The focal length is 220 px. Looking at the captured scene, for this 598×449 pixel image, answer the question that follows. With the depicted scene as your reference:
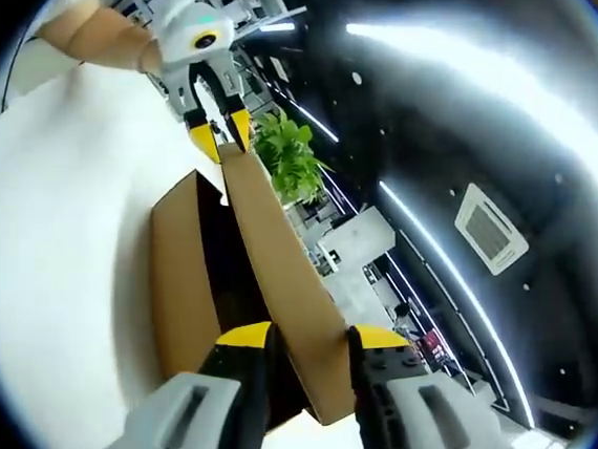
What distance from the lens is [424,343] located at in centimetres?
247.7

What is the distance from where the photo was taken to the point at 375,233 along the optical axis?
202.36 inches

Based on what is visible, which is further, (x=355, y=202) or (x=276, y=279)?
(x=355, y=202)

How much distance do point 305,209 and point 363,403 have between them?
5.247 meters

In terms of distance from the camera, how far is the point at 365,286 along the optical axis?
118.6 centimetres

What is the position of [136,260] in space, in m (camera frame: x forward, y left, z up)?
(0.196, 0.182, -0.040)

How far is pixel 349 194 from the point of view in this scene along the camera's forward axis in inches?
206.26

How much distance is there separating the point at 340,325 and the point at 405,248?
5.394 metres

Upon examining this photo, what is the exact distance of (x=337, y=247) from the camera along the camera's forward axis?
5.196 metres

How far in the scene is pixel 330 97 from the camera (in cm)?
391.1

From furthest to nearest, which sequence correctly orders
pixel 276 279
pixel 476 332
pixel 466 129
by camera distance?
pixel 476 332 → pixel 466 129 → pixel 276 279

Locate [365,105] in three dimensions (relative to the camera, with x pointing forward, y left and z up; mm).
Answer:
(3087, -1066, 1937)

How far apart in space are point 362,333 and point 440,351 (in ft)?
11.217

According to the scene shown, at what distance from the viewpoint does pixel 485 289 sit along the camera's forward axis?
92.28 inches

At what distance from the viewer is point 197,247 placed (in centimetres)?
18.7

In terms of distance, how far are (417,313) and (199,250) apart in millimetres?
5499

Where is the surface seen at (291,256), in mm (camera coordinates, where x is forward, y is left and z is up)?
(141, 5, -21)

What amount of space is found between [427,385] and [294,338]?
3.01 inches

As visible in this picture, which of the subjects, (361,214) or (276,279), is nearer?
(276,279)

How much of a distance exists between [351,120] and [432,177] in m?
1.998

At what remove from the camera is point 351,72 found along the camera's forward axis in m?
2.784

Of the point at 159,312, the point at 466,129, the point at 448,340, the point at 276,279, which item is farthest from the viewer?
the point at 448,340
